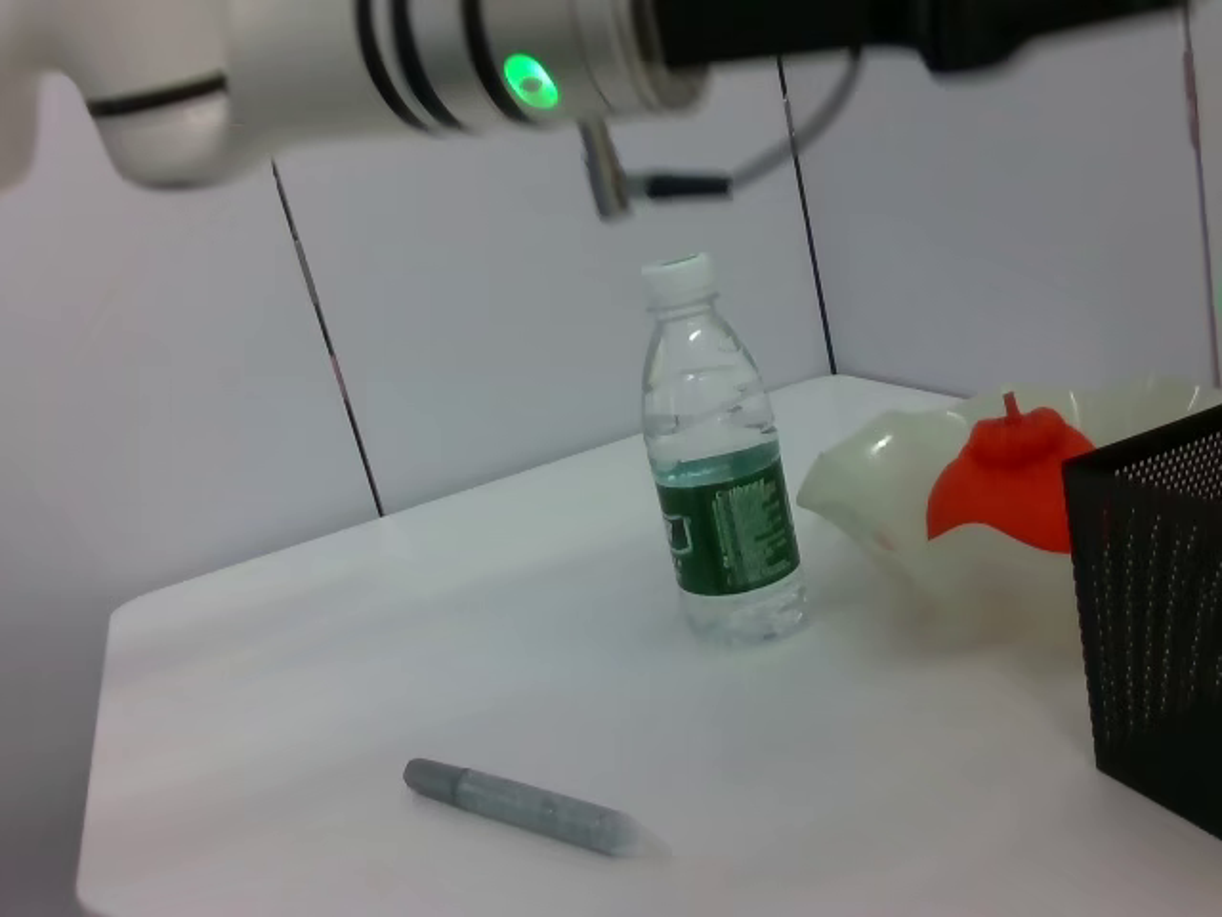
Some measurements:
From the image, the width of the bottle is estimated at 57 millimeters.
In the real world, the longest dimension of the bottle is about 176 millimeters.
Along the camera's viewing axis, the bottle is 506 millimeters out.
